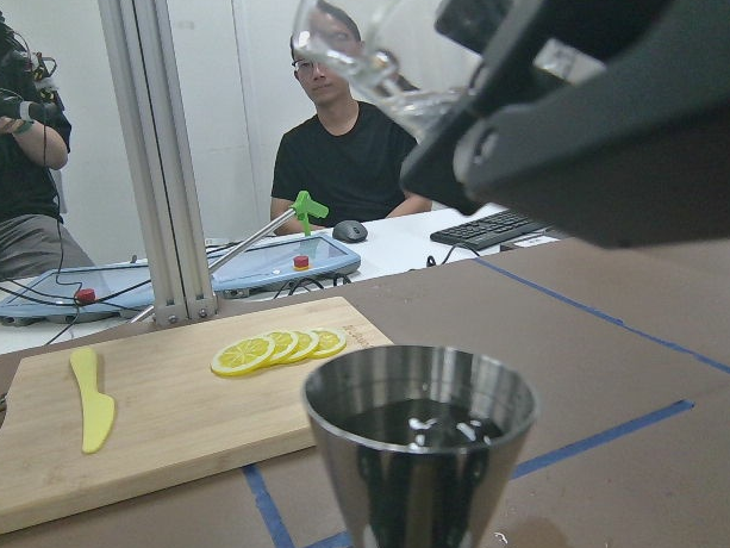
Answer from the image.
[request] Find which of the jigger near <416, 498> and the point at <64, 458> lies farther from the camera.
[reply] the point at <64, 458>
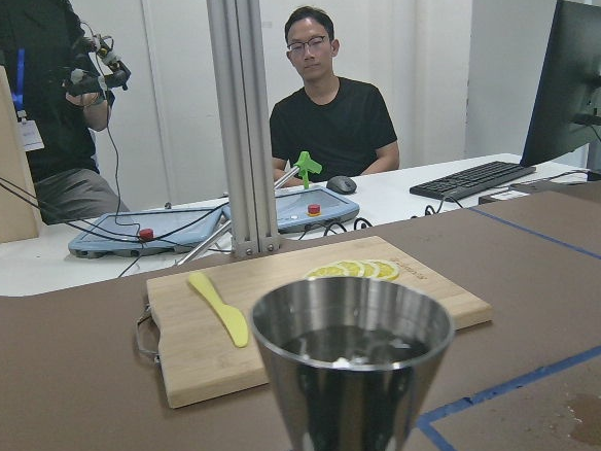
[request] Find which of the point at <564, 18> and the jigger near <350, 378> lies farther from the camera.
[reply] the point at <564, 18>
